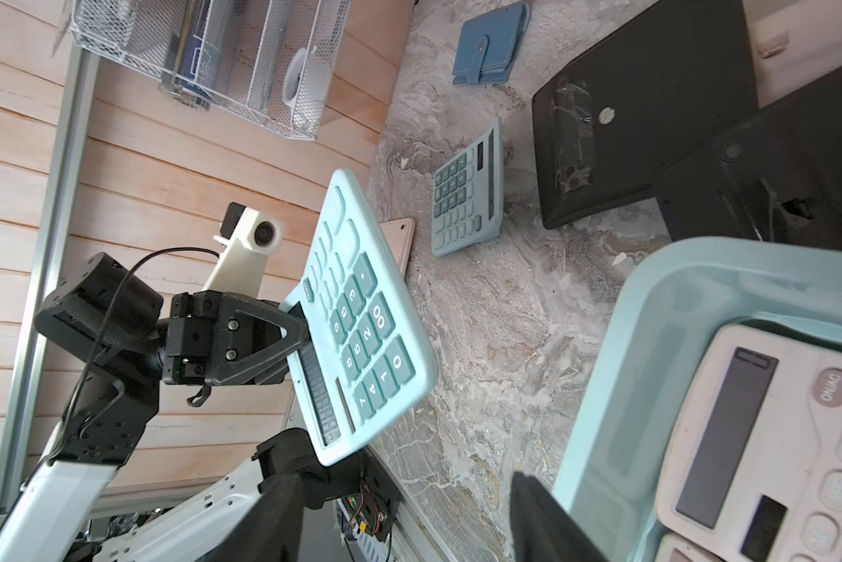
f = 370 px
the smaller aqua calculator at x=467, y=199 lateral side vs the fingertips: right
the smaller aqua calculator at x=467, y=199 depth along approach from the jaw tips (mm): 389
